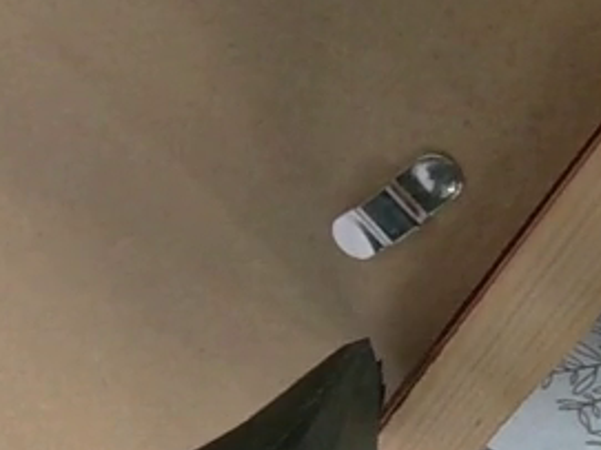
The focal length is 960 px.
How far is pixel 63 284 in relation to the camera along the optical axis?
0.18 m

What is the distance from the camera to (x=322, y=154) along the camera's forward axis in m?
0.14

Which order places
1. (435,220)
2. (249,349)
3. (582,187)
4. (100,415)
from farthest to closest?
(100,415)
(249,349)
(435,220)
(582,187)

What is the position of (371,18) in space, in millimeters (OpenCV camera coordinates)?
(10, -27, 129)

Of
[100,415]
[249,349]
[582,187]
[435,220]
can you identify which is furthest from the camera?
[100,415]

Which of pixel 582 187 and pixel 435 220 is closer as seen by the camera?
pixel 582 187

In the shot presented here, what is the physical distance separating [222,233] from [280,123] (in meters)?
0.03

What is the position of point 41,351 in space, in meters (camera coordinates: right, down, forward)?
(-0.047, 0.024, 0.195)

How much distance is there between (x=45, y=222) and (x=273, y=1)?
0.211ft

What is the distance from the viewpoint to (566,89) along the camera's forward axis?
121 mm

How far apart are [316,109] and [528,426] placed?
66mm

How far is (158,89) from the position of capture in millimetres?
151

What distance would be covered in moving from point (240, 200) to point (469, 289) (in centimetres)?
3.8

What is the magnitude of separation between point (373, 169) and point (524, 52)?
0.098ft

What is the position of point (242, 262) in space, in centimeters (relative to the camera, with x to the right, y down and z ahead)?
(-0.8, 0.6, 16.1)

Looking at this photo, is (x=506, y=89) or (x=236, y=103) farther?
(x=236, y=103)

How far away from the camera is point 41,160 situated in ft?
0.56

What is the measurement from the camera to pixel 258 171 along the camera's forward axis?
0.491 ft

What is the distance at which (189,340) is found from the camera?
175 millimetres

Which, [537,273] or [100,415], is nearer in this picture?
[537,273]

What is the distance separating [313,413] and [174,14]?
0.06 meters

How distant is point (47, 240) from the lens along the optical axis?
7.03 inches

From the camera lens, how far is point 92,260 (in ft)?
0.58
